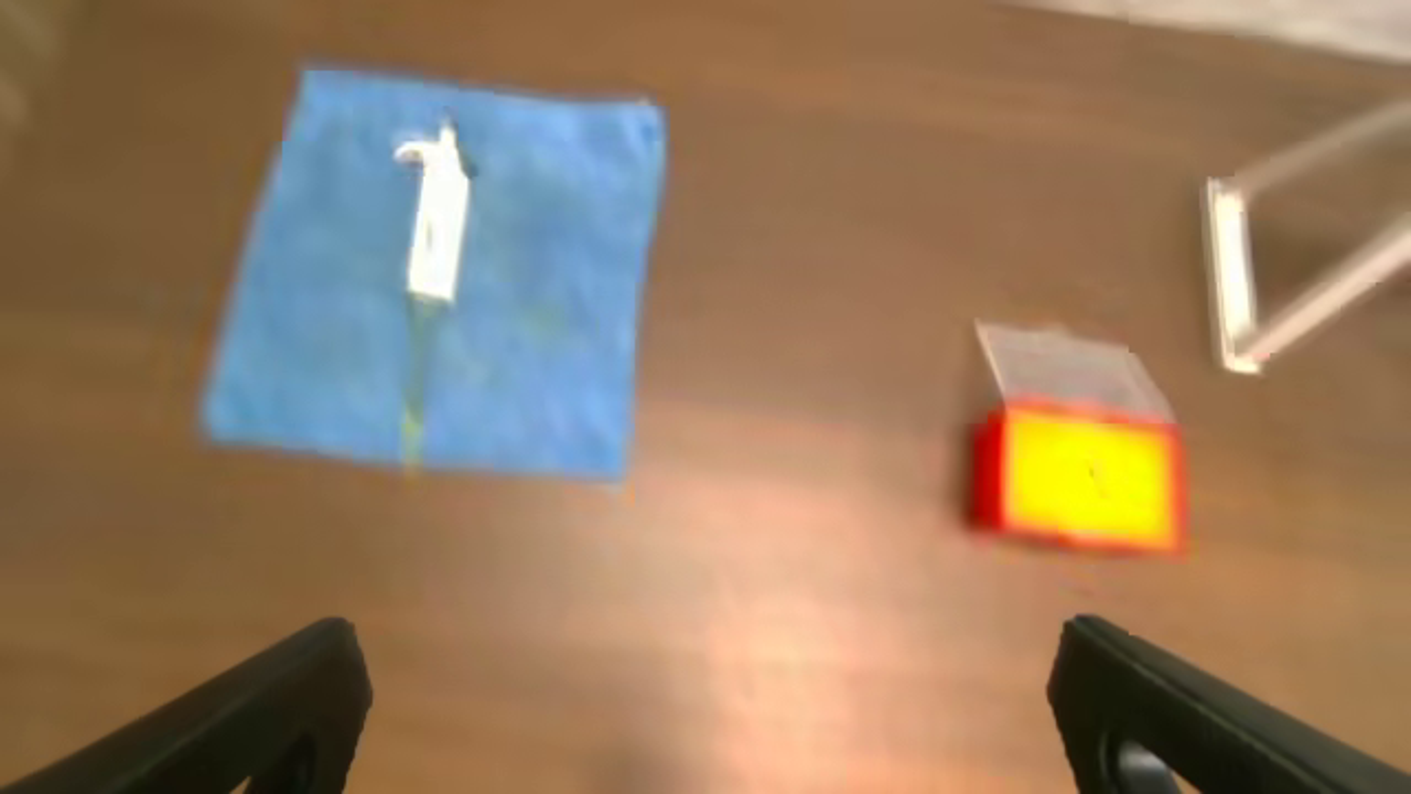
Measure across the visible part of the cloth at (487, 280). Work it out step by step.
Physical size ≈ 29.4 cm
Opposite edges: (245, 249), (643, 300)
Size in the image = sqrt((643 - 245)^2 + (300 - 249)^2) = 401 px
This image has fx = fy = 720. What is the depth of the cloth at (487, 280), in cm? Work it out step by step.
Distance from the camera = focal length * physical size / size in the image = 720 * 29.4 / 401 = 52.8 cm
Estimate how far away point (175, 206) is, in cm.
52.7
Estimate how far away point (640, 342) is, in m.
0.528
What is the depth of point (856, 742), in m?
0.464
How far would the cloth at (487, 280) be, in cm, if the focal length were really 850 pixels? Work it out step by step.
Distance from the camera = focal length * physical size / size in the image = 850 * 29.4 / 401 = 62.3 cm
